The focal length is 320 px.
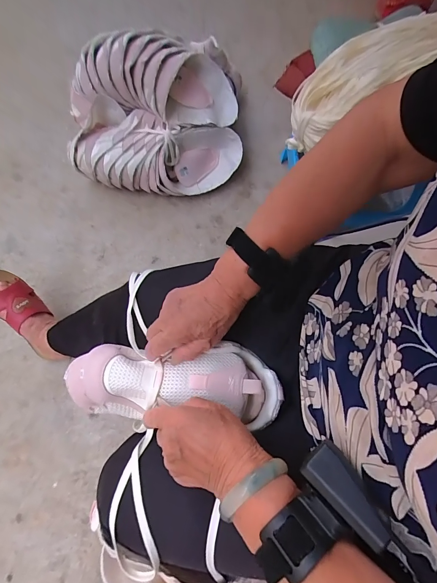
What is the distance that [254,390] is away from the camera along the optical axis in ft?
1.19

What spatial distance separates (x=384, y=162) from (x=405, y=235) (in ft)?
0.23

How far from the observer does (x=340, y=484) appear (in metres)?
0.23

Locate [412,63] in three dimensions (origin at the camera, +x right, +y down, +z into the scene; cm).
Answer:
(33.5, -39.3, 54.9)

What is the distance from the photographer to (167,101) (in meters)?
0.75

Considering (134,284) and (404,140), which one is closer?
(404,140)

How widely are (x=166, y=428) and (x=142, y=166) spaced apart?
0.67m

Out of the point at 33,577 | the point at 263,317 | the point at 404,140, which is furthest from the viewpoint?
the point at 33,577

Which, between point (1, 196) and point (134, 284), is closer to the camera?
point (134, 284)

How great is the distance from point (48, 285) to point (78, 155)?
336mm

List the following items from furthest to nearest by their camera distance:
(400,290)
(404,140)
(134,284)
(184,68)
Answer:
(184,68), (134,284), (404,140), (400,290)

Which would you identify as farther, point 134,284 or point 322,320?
point 134,284

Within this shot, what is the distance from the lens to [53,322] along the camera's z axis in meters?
0.67

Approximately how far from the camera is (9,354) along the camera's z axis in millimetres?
755

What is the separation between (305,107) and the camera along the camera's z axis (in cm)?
55.5

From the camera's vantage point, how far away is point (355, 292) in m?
0.31

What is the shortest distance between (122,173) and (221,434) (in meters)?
0.71

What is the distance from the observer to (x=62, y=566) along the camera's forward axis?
60.6 centimetres

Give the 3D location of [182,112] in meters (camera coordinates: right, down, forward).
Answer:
(-0.090, -0.440, 0.779)

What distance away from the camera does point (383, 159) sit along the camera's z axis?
0.869ft

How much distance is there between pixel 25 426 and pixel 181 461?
587 mm

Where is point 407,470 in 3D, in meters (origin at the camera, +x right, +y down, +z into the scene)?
(0.117, 0.110, 0.196)

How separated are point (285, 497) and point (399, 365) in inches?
5.13
